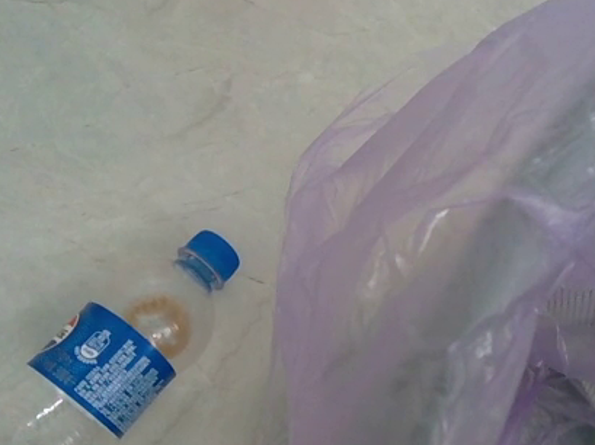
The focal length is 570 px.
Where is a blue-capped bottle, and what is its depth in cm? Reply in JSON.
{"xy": [117, 381], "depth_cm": 26.1}
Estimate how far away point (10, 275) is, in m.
0.311
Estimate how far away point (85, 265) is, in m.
0.323
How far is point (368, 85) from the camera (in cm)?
40.7
